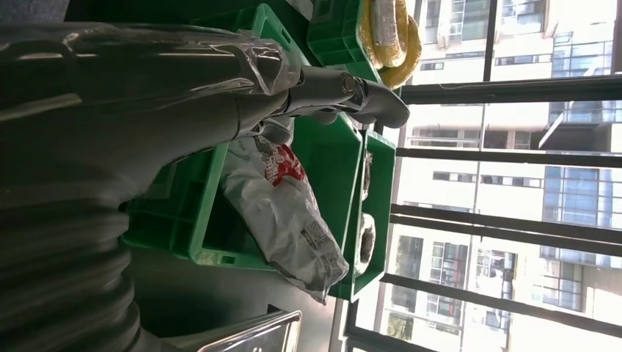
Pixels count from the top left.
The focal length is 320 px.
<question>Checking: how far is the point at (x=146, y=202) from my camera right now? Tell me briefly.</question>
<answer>About 32.2 centimeters from the camera.</answer>
